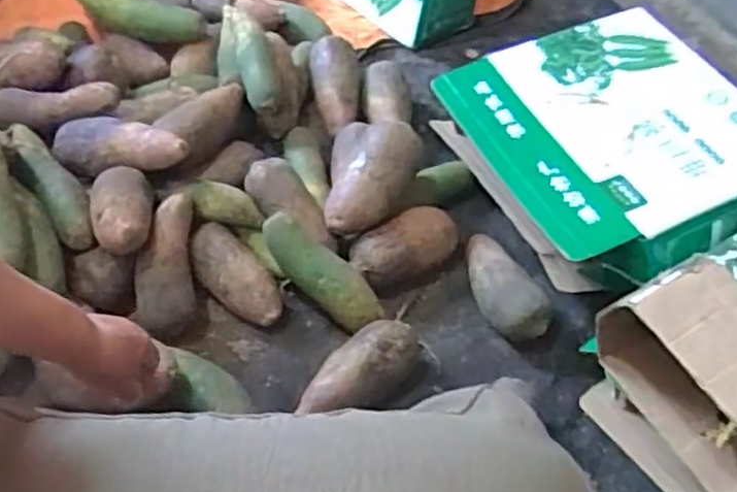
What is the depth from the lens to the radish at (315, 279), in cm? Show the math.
Edges: (265, 219), (375, 321)
Actual size across the view ≈ 17.8 cm
Apparent size = √((375 - 265)² + (321 - 219)²) = 150 px
Focal length ≈ 720 px
Depth = focal length · actual size / apparent size = 720 · 17.8 / 150 = 85.4 cm
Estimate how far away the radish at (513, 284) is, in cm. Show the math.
Edges: (466, 248), (547, 331)
Actual size across the view ≈ 14.3 cm
Apparent size = √((547 - 466)² + (331 - 248)²) = 116 px
Depth = focal length · actual size / apparent size = 720 · 14.3 / 116 = 88.8 cm
